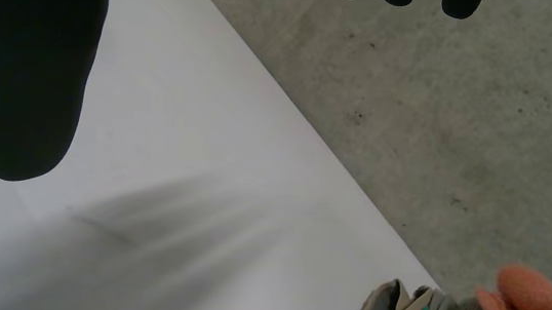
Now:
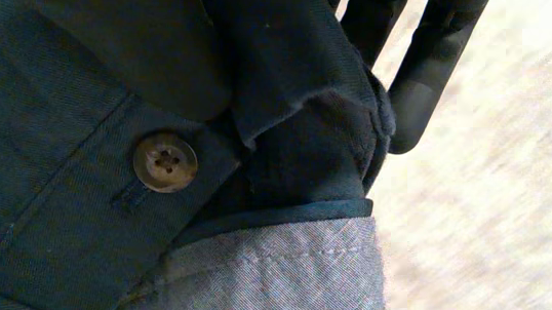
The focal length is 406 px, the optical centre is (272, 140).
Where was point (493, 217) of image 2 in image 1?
out of view
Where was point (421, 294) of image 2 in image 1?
[489, 194]
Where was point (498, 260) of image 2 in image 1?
out of view
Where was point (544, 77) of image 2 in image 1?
out of view
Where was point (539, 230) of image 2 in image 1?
out of view
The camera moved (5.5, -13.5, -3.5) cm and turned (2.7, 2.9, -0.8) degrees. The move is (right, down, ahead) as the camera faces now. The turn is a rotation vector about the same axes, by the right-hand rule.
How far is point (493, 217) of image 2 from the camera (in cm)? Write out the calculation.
Same point in image 1: out of view, so can't triangulate
Depth ≈ 61.4 cm
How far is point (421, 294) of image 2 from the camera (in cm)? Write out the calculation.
Same point in image 1: (489, 194)
Lens distortion: small
Corrected for the turn = (489, 194) rotated by (-2.7, -2.9, 0.8) degrees = (464, 215)
Disparity in y = 215 − 294 = -79 px
Pixels from centre = 215 − 140 = 75 px
Depth = (focal length × move down − pixels from centre × move ahead) / disparity = (406 × (-13.5) − 75 × (-3.5)) / (-79) = (-5481 − (-262.5)) / (-79) = -5218.5 / (-79) = 66.1 cm
